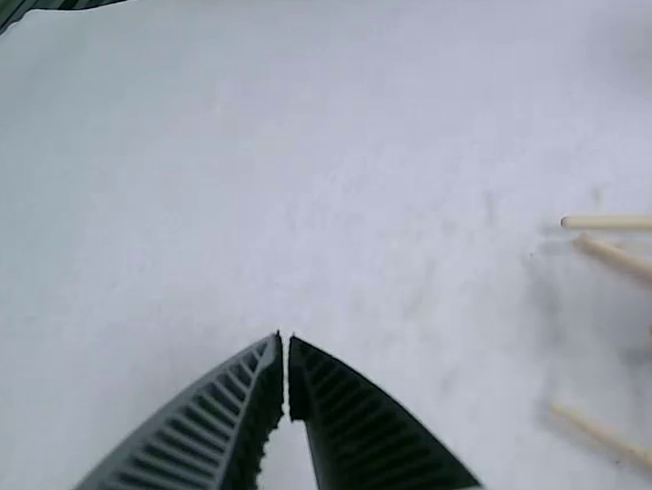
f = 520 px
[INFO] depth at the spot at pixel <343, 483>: 0.087 metres.
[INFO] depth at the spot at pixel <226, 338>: 0.236 metres.
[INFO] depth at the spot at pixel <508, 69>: 0.285 metres.
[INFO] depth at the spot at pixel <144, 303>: 0.258 metres.
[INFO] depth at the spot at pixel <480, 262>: 0.226 metres.
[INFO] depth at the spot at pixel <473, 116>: 0.273 metres.
